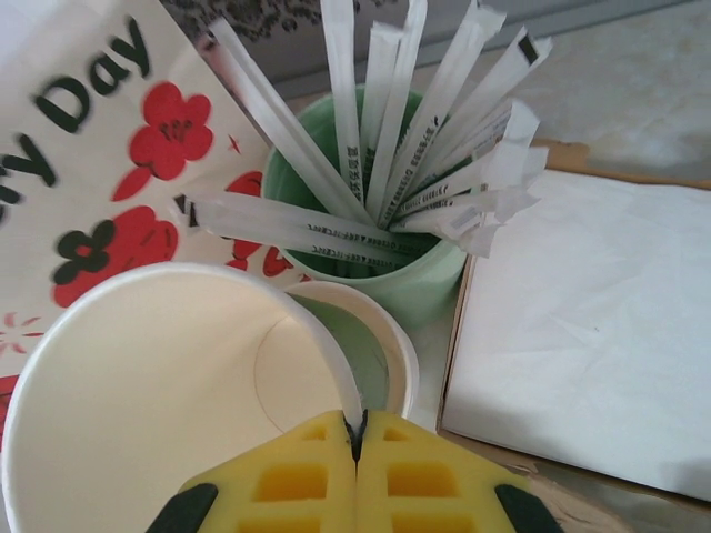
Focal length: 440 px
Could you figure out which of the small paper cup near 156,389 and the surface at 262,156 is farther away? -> The surface at 262,156
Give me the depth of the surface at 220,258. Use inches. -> 10 inches
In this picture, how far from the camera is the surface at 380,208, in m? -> 0.27 metres
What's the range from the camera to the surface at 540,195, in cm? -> 32 centimetres
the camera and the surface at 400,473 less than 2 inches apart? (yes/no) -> No
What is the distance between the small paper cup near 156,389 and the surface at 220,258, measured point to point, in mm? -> 120 millimetres
